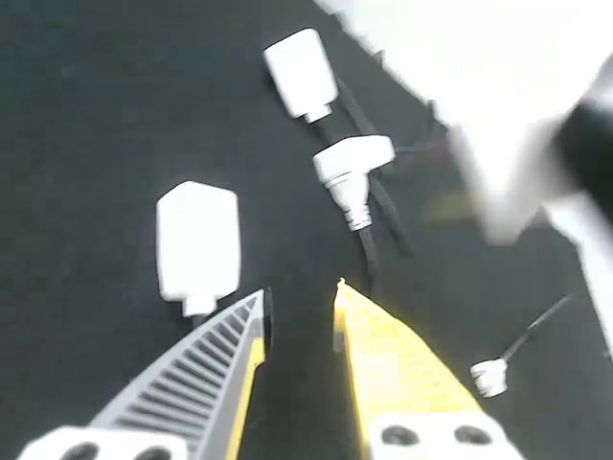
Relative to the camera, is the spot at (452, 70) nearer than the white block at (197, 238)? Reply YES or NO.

NO

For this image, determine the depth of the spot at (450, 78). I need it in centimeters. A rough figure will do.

107cm

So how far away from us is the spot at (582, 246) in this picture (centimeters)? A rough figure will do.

68cm

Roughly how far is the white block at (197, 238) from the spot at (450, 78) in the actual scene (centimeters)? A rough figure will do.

105cm

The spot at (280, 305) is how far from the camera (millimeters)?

229mm

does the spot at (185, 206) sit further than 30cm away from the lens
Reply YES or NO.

NO

